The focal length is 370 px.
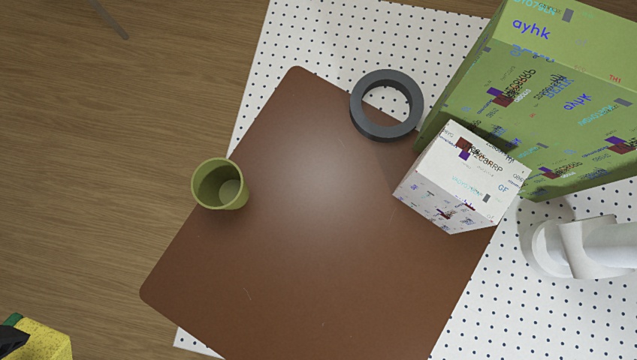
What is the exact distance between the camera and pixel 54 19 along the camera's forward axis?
1.496 m

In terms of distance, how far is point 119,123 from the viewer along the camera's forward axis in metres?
1.394

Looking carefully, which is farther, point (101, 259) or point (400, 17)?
point (101, 259)

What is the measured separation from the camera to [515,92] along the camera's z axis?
1.068ft

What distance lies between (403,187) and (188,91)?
1.163 meters

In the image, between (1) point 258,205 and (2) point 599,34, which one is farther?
(1) point 258,205

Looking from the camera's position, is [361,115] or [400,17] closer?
[361,115]

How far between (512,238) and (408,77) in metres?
0.278

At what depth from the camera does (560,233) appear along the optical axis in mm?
447

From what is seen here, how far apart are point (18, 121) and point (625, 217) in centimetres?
182.3

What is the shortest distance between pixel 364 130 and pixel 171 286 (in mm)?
358

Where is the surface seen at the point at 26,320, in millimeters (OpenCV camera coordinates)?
(-181, 87, 231)

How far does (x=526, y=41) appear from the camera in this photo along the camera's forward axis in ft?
0.903

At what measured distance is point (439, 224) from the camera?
523mm

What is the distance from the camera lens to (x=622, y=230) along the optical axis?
36.5 centimetres

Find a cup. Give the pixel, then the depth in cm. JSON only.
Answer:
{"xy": [219, 184], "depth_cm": 55.1}

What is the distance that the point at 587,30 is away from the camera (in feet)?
0.903

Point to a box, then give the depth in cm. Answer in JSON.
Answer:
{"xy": [461, 181], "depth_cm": 39.1}

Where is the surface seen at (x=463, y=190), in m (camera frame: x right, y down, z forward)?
(0.152, 0.011, 0.389)
